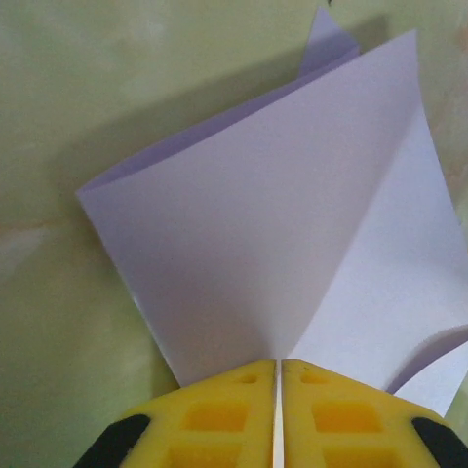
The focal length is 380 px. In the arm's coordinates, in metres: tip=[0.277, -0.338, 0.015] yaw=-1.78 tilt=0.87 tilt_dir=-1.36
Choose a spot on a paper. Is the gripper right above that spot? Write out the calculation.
Paper: at (272, 241)
Where the gripper would land: (278, 353)
Gap right in the image ~ -0.005 m
Gap up in the image ~ 0.030 m
Image right, in the arm's axes = (cos(yaw), sin(yaw)) = (cos(-1.78), sin(-1.78)) = (-0.208, -0.978)
Image up, in the arm's axes = (-sin(yaw), cos(yaw)) = (0.978, -0.208)
Move = gap right * image right + gap up * image up = -0.005 * (-0.208, -0.978) + 0.030 * (0.978, -0.208) = (0.030, -0.001) m
Target = tip + move = (0.277, -0.338) + (0.030, -0.001) = (0.307, -0.339) m
Length of the move = sqrt(0.030**2 + (-0.001)**2) = 0.030 m
Lined up (within 0.02 m)? 0.030 >= 0.02, so no
